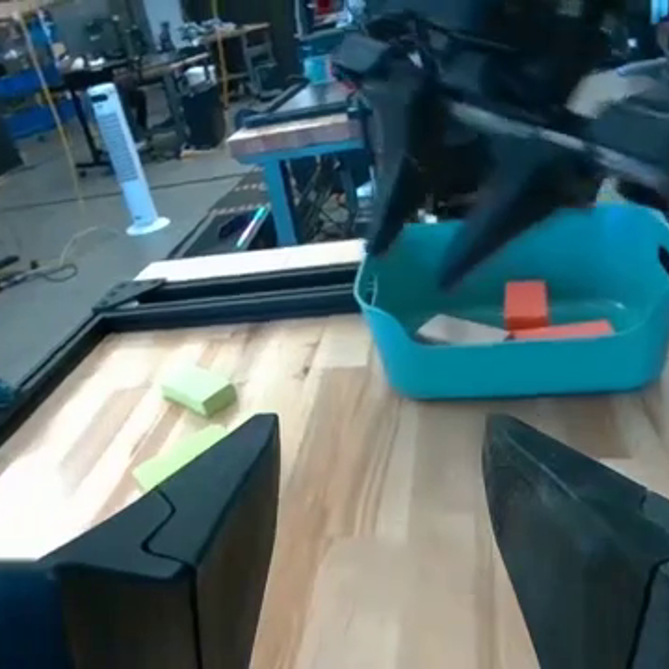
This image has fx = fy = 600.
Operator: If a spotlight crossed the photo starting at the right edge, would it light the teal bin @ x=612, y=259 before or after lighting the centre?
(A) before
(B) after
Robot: (A)
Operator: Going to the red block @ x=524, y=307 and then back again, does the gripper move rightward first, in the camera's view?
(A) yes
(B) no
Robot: (A)
